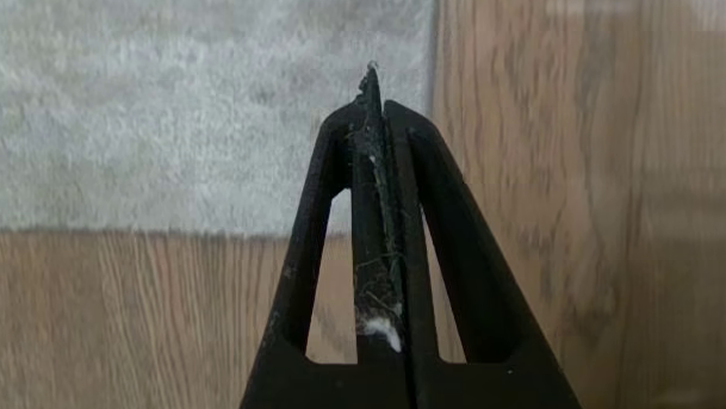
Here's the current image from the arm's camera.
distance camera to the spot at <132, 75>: 0.49 m
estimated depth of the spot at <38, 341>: 0.56 m
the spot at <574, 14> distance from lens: 0.50 m
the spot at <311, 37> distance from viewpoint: 0.48 m
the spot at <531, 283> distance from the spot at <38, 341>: 0.36 m
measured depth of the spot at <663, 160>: 0.54 m
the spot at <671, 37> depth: 0.51 m
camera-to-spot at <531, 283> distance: 0.56 m
